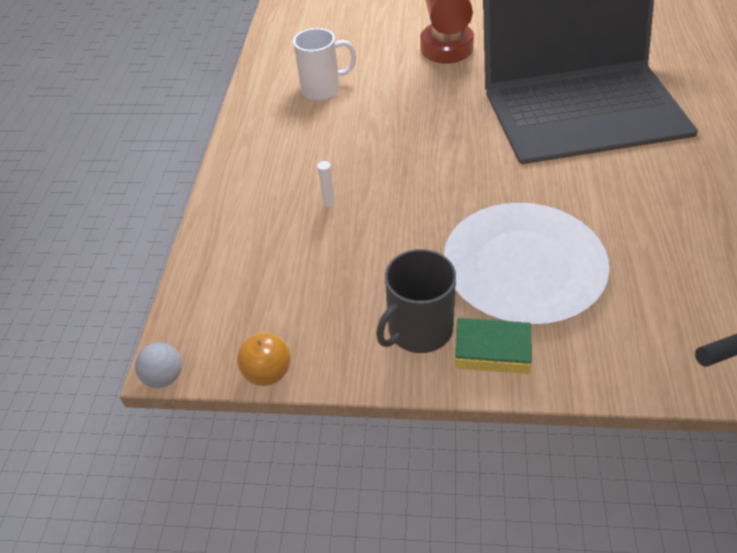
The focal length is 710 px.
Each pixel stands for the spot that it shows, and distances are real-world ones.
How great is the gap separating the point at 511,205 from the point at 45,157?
7.003ft

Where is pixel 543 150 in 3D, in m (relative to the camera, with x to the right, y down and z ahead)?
(0.288, -0.207, 1.162)

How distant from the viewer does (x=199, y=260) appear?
1064mm

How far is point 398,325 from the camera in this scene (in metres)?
0.902

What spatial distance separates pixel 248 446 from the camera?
1.808 m

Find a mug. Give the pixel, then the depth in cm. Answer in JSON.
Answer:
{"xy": [319, 63], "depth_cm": 125.4}

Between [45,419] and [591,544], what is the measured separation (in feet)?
4.661

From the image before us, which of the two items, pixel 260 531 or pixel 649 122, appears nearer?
pixel 649 122

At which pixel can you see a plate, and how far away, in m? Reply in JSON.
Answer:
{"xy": [528, 262], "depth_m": 1.017}

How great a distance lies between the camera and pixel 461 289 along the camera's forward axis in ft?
3.212

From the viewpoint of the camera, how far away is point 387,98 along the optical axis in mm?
1303

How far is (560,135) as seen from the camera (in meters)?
1.185

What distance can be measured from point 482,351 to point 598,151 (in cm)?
47.0

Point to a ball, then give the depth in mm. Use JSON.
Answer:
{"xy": [158, 365], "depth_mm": 880}

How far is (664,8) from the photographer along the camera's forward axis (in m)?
1.447

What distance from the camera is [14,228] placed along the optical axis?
2.390 meters

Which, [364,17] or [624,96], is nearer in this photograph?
[624,96]

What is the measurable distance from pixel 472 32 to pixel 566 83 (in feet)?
0.721

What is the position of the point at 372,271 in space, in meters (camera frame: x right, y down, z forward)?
(0.006, -0.007, 1.029)

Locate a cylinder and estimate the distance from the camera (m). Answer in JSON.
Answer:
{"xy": [326, 183], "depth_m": 1.086}
